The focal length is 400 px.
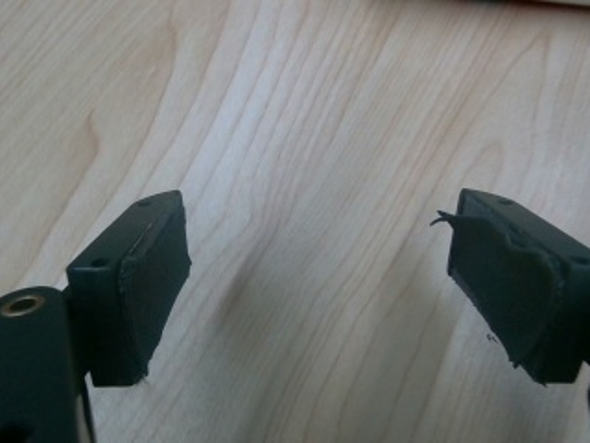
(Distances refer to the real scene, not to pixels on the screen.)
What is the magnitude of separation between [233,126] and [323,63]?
41 millimetres

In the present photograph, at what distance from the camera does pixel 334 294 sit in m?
0.117

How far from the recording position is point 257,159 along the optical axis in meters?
0.134

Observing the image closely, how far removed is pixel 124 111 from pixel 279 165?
0.063 meters

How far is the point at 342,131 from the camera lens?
13.5 centimetres

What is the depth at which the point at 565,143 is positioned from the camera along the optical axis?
12.8 centimetres

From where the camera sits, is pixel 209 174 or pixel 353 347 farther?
pixel 209 174

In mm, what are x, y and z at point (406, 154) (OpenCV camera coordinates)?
(36, -22, 131)

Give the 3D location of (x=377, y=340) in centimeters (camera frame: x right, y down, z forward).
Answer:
(2.3, 3.3, 11.1)

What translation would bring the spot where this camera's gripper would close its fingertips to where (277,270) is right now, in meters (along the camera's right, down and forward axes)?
(-0.014, 0.008, 0.008)

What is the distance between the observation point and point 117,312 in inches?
2.71

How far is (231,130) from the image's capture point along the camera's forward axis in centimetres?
13.9

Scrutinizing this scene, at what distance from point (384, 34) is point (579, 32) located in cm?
6.9

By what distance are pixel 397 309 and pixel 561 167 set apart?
70 millimetres

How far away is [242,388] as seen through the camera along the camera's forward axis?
0.110 metres

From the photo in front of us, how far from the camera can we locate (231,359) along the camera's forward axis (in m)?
0.113

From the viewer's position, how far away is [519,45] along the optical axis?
14.3 cm

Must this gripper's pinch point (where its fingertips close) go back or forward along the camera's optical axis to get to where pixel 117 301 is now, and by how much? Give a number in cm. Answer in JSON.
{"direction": "back", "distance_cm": 4.4}

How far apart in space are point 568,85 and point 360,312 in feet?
0.346

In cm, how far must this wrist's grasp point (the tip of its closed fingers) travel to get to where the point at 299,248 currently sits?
1.3

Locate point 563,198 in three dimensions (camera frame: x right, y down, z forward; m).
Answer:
(0.082, -0.007, 0.122)

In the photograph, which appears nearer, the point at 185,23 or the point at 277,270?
the point at 277,270

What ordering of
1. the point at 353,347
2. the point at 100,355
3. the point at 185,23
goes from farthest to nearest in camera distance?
1. the point at 185,23
2. the point at 353,347
3. the point at 100,355

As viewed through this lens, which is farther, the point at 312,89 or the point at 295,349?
the point at 312,89

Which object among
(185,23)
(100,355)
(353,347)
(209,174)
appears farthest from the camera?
(185,23)

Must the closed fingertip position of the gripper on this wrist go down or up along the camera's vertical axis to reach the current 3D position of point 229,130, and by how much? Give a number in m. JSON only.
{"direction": "up", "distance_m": 0.038}

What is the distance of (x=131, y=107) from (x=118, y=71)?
0.019 meters
